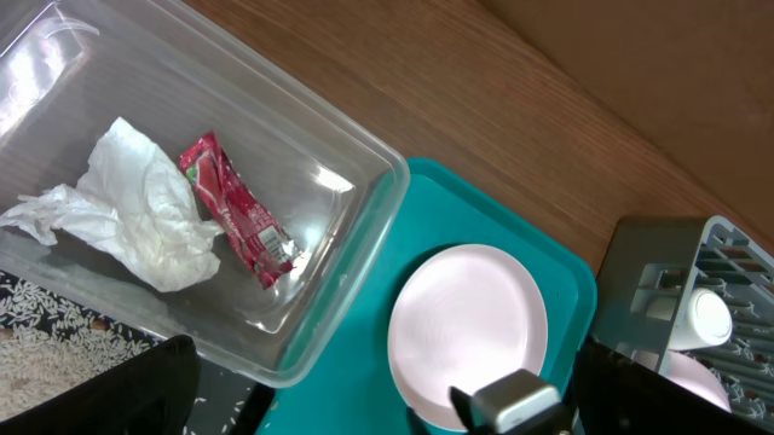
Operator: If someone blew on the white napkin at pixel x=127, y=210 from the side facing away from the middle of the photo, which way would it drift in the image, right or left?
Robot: right
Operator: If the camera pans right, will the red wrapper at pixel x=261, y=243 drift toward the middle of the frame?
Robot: no
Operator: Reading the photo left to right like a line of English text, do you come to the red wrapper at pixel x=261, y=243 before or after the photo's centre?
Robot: before
